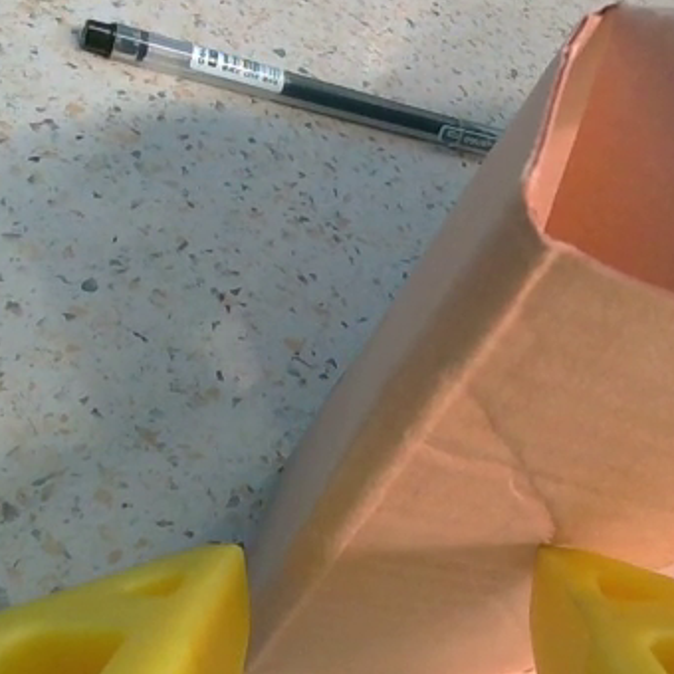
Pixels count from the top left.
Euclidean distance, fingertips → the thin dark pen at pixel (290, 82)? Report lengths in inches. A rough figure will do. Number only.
6
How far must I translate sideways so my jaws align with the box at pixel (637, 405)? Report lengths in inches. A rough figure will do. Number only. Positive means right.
1
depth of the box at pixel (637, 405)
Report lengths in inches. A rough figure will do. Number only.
3
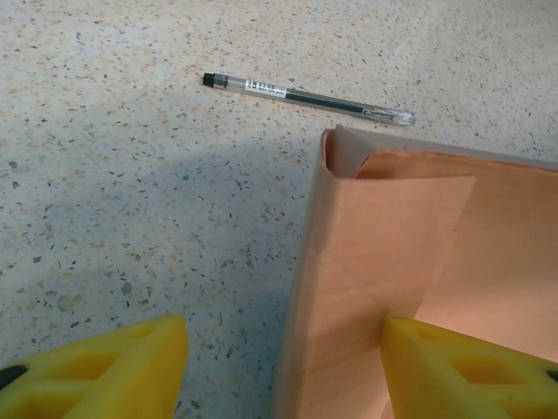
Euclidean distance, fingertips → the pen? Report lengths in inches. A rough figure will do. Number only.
7
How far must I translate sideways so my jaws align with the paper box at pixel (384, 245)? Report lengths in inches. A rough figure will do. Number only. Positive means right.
1
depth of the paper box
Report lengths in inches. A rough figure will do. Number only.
3
